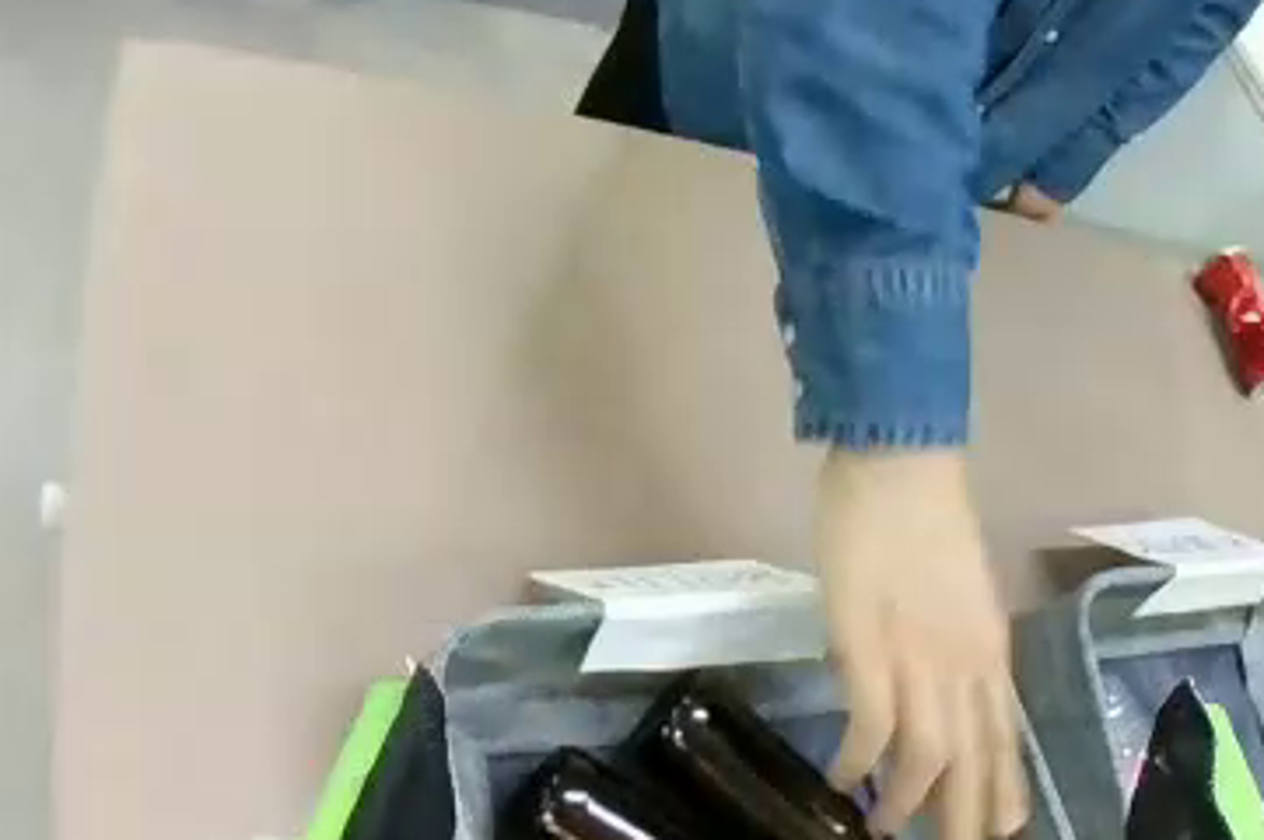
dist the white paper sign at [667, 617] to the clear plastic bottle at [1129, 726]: 0.351 m
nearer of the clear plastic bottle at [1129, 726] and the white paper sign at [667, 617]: the white paper sign
